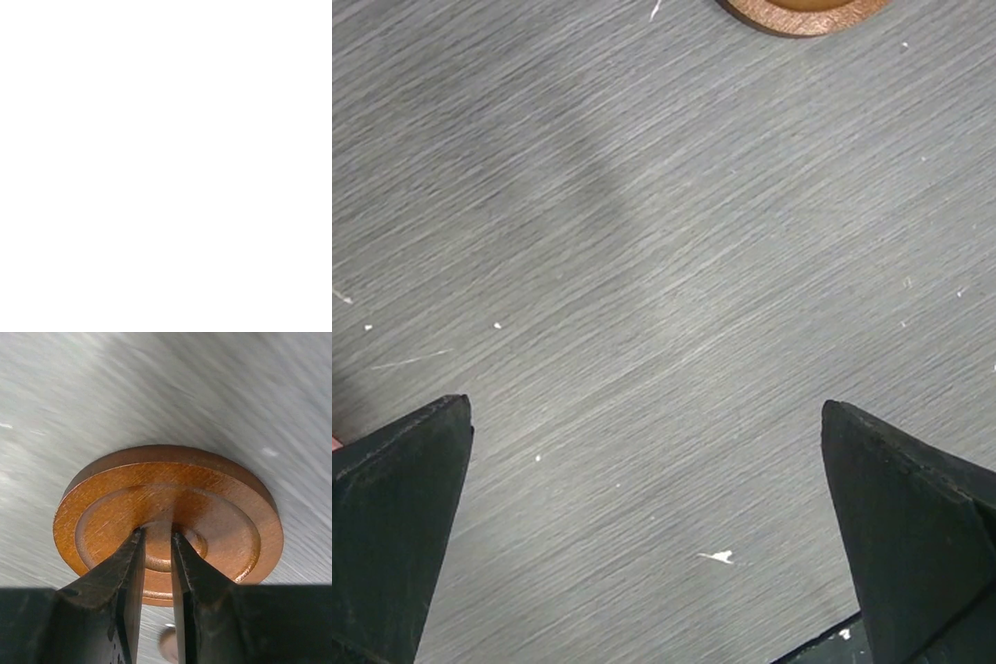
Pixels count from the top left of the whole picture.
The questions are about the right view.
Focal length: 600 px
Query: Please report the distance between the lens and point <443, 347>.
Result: 27.4 centimeters
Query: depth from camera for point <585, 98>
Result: 25.1 centimeters
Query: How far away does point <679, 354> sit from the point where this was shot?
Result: 30.1 centimeters
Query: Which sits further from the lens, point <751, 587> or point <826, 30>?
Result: point <751, 587>
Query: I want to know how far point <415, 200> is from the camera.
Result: 25.1 centimeters
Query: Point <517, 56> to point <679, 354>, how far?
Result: 15.3 centimeters
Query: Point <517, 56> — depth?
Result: 24.0 centimeters
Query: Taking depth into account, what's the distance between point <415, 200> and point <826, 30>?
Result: 18.8 centimeters
